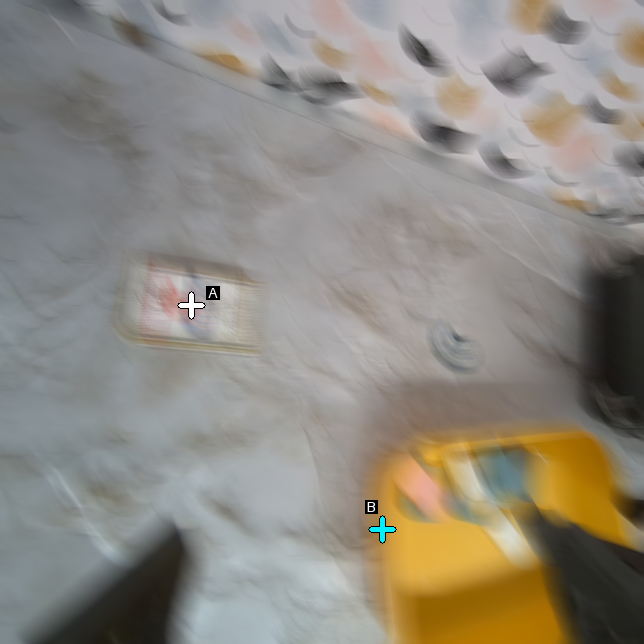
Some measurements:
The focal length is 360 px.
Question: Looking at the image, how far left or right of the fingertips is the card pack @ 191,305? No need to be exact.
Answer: 14 cm left

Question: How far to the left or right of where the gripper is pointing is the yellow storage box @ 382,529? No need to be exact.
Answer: 1 cm right

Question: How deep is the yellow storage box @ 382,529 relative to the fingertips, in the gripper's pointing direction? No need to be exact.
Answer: About 12 cm

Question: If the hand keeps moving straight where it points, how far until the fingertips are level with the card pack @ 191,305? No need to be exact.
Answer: About 19 cm

